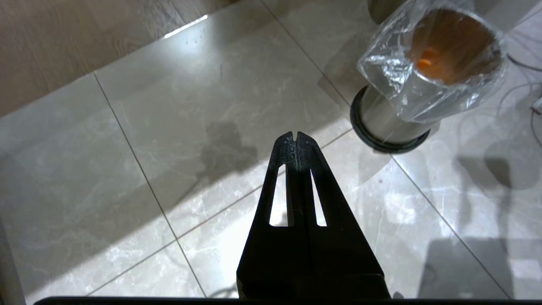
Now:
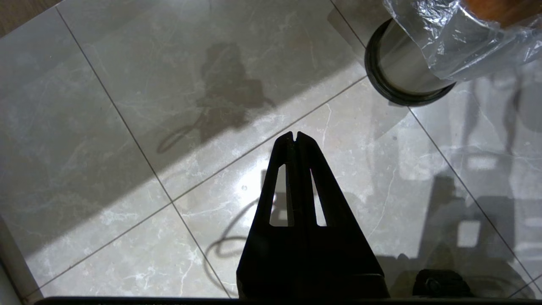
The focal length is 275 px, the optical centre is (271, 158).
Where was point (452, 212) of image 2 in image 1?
[440, 251]
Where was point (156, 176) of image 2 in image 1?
[163, 214]
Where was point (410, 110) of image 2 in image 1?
[392, 157]
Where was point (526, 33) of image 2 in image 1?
[463, 88]
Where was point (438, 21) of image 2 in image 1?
[399, 80]
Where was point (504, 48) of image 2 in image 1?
[450, 99]
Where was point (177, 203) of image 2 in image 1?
[181, 240]
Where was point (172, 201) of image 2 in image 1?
[177, 239]
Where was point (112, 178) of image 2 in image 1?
[123, 216]
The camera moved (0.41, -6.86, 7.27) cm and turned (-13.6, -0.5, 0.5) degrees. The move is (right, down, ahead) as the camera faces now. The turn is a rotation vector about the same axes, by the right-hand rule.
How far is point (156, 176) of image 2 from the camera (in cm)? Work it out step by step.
Match in image 1: (163, 214)
Lens distortion: small
With the camera's turn undone = (163, 214) rotated by (13.6, 0.5, -0.5) degrees = (168, 149)
Disparity in y = 149 - 176 = -27 px
Pixels from centre = 149 - 158 = -9 px
Depth = (focal length * move down - pixels from centre * move ahead) / disparity = (275 * (-6.86) - (-9) * 7.27) / (-27) = (-1886.5 - (-65.43)) / (-27) = -1821.07 / (-27) = 67.4 cm
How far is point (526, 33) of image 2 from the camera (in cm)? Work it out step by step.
Match in image 1: (463, 88)
Lens distortion: small
With the camera's turn undone = (463, 88) rotated by (13.6, 0.5, -0.5) degrees = (485, 10)
Disparity in x = 485 - 526 = -41 px
Pixels from centre = 485 - 271 = 214 px
Depth = (focal length * move right - pixels from centre * move ahead) / disparity = (275 * 0.41 - 214 * 7.27) / (-41) = (112.75 - 1555.78) / (-41) = -1443.03 / (-41) = 35.2 cm
